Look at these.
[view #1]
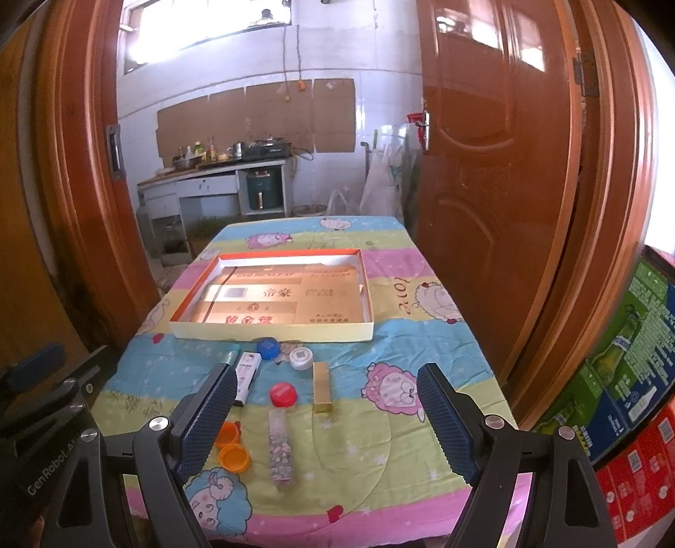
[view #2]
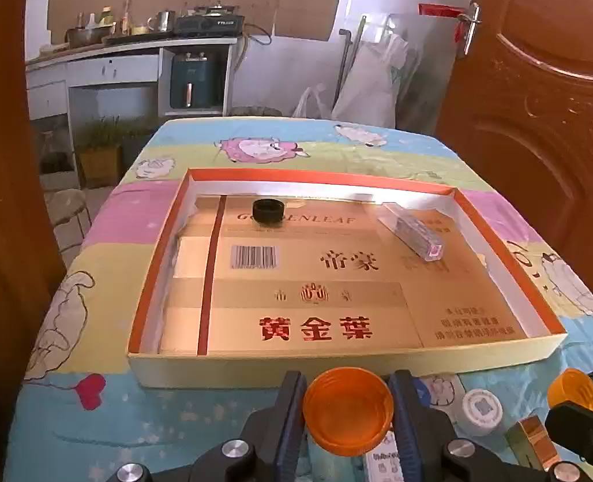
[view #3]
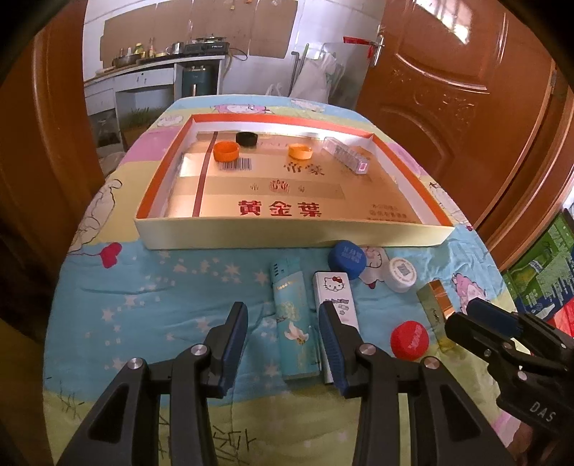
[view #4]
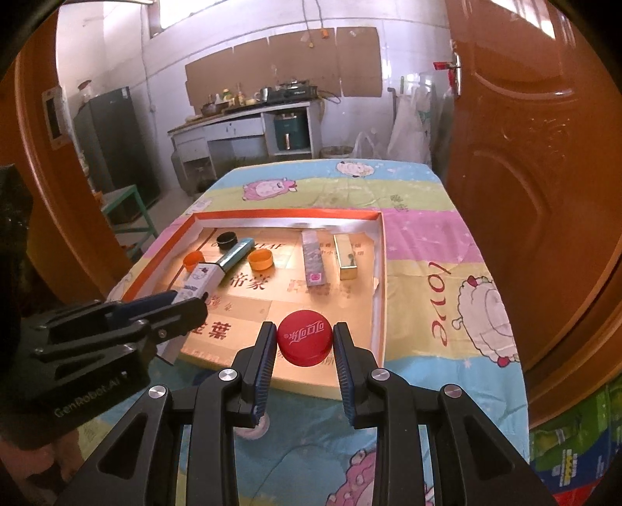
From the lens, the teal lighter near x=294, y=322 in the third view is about 12.7 cm away.
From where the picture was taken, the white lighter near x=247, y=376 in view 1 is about 29.5 cm away.
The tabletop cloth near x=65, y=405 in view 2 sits 16.2 cm from the camera.
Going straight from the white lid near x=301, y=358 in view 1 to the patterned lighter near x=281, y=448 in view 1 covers 12.4 cm.
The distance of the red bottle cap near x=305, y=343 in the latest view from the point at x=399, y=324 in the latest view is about 13.1 cm.
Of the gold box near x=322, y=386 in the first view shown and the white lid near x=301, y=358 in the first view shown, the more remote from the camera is the white lid.
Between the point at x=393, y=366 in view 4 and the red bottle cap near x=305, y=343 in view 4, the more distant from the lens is the point at x=393, y=366 in view 4.
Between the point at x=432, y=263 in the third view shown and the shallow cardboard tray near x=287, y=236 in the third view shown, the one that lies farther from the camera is the point at x=432, y=263 in the third view shown.
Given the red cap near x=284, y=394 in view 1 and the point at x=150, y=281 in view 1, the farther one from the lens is the point at x=150, y=281 in view 1.
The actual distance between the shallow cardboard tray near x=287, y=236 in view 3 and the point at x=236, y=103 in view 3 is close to 44.3 cm.
